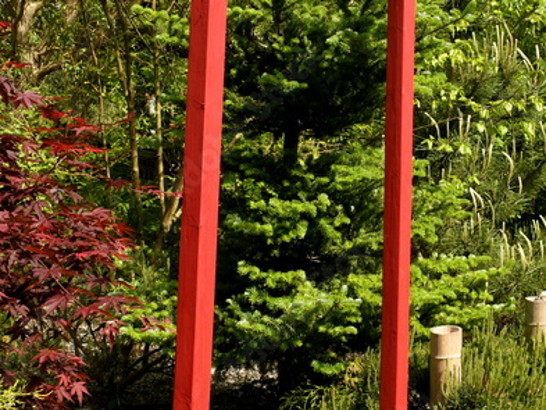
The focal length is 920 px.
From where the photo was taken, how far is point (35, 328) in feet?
17.0

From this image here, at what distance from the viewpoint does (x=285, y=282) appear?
16.8 ft

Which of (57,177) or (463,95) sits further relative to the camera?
(463,95)

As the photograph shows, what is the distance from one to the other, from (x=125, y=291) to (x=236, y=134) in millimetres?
1332

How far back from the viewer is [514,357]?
4.41m

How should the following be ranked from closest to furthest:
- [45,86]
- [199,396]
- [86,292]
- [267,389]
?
1. [199,396]
2. [86,292]
3. [267,389]
4. [45,86]

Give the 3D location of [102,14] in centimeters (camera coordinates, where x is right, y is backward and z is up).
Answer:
(-146, -798, 164)

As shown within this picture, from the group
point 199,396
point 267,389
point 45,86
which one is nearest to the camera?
point 199,396

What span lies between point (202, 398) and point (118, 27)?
14.2ft

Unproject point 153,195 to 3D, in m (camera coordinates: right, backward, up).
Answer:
(-0.82, -6.53, 0.08)

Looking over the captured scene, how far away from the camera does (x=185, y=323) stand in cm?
345

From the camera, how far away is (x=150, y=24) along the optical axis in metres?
6.27

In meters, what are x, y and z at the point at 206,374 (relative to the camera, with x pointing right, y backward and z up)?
(-0.24, -3.48, -0.62)

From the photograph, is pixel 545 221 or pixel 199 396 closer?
pixel 199 396

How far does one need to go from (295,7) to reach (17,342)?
2323 millimetres

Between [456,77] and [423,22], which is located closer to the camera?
[423,22]

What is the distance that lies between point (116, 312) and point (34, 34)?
5.88m

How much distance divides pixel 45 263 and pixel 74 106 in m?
4.58

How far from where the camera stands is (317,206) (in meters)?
5.29

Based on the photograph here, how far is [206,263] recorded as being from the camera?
11.3 feet

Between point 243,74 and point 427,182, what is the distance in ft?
4.77

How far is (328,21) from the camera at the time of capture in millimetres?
5088

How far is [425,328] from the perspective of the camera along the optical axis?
216 inches
